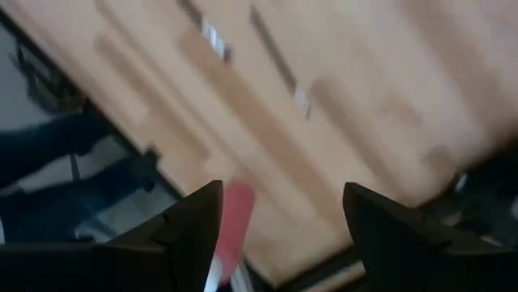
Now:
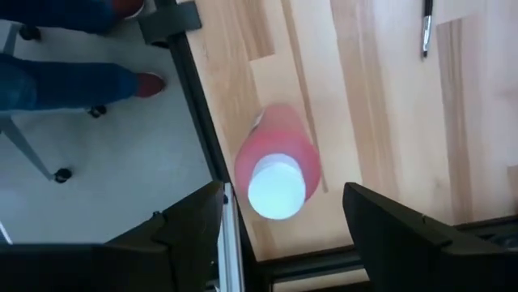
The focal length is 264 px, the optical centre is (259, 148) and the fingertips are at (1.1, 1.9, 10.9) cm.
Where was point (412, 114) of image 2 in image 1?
[322, 149]
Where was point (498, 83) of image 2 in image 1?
[373, 105]
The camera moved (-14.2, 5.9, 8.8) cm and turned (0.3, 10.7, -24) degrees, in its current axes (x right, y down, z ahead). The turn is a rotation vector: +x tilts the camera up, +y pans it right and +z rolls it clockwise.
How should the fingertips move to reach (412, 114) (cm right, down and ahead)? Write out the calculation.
Match in image 1: (322, 149)
Lens distortion: small
Corrected for the turn = (322, 149) rotated by (-0.3, -10.7, 24) degrees = (267, 165)
Parallax in x = 267 - 412 = -145 px
Pixels from centre = 267 - 259 = 8 px
Depth = (focal length × move right - pixels from centre × move ahead) / parallax = (264 × (-14.2) - 8 × 8.8) / (-145) = (-3748.8 - 70.4) / (-145) = -3819.2 / (-145) = 26.3 cm
Right of the camera ≈ 15.4 cm
Down from the camera ≈ -3.3 cm
From the fingertips = (right, down, depth) - fingertips = (15.4, -3.3, 26.3) - (1.1, 1.9, 10.9) = (14.3, -5.2, 15.4) cm
Between the fingers? no
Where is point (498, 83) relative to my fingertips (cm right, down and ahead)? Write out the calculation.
Match in image 1: (373, 105)
Lens distortion: small
Corrected for the turn = (373, 105) rotated by (-0.3, -10.7, 24) degrees = (326, 146)
Parallax in x = 326 - 498 = -172 px
Pixels from centre = 326 - 259 = 67 px
Depth = (focal length × move right - pixels from centre × move ahead) / parallax = (264 × (-14.2) - 67 × 8.8) / (-172) = (-3748.8 - 589.6) / (-172) = -4338.4 / (-172) = 25.2 cm
Right of the camera ≈ 23.0 cm
Down from the camera ≈ -6.2 cm
From the fingertips = (right, down, depth) - fingertips = (23.0, -6.2, 25.2) - (1.1, 1.9, 10.9) = (21.9, -8.1, 14.3) cm
Between the fingers? no
